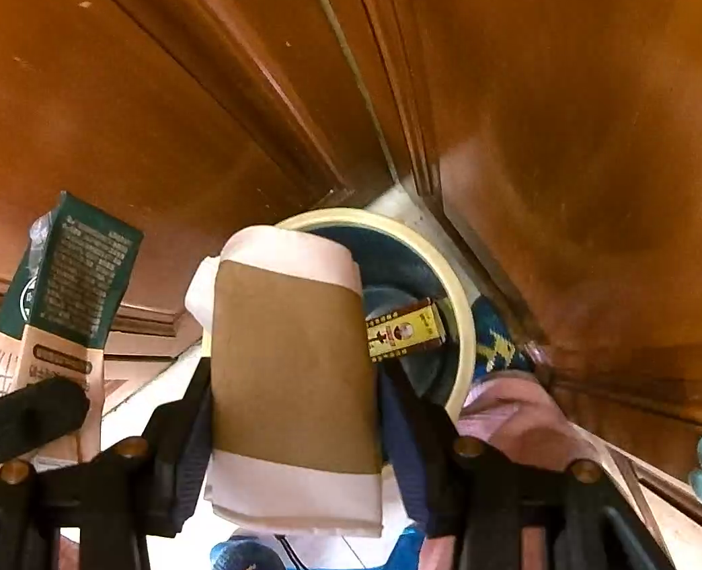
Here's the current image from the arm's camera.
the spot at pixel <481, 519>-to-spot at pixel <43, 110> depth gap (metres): 0.09
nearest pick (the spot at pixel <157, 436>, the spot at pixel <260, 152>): spot at pixel <157, 436>
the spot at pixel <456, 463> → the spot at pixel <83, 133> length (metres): 0.24
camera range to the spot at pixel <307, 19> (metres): 0.22
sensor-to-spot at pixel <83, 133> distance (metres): 0.18
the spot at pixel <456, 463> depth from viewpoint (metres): 0.08
